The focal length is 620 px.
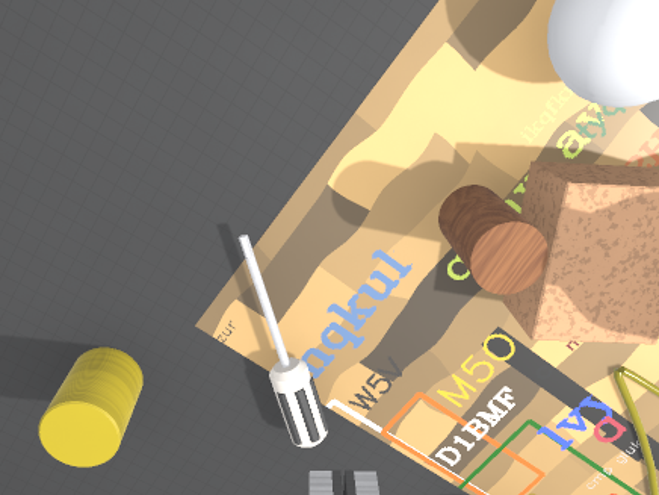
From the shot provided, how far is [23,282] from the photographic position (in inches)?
11.18

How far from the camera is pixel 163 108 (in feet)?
0.86

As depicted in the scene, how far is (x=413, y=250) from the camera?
291mm

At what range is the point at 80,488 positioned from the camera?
32.6 centimetres

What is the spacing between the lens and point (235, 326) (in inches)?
11.75

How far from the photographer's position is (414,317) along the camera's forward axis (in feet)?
0.99

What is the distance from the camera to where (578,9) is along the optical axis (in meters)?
0.22

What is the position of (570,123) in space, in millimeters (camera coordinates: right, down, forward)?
(104, -53, 275)

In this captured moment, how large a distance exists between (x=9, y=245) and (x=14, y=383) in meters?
0.07

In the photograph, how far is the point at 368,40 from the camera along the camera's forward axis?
0.26 meters

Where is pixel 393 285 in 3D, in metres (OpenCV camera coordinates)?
(0.030, 0.018, 0.296)
